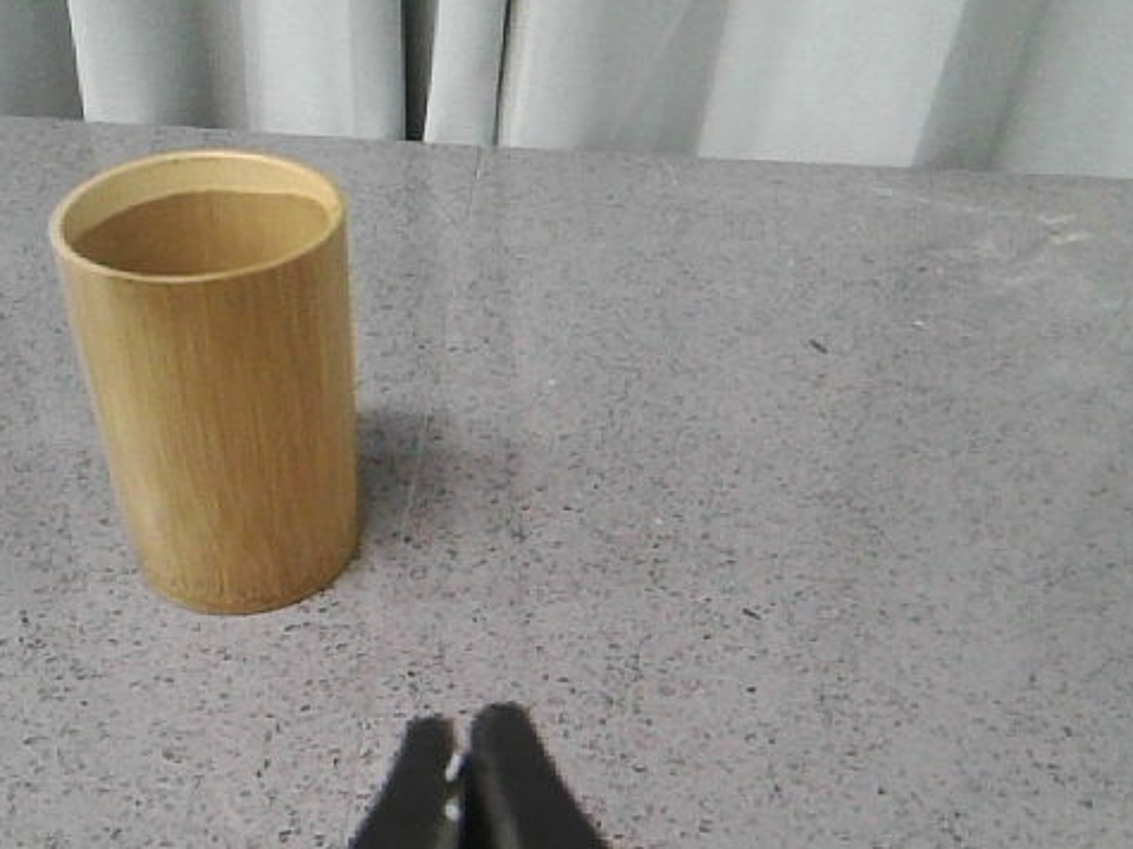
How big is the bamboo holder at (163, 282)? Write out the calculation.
True size ~ 14.5 cm
Opposite edges: (193, 151), (220, 610)
Size in pixels = sqrt((220 - 193)**2 + (610 - 151)**2) = 460 px
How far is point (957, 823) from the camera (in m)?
0.334
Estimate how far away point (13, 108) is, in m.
0.712
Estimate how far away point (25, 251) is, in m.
0.571
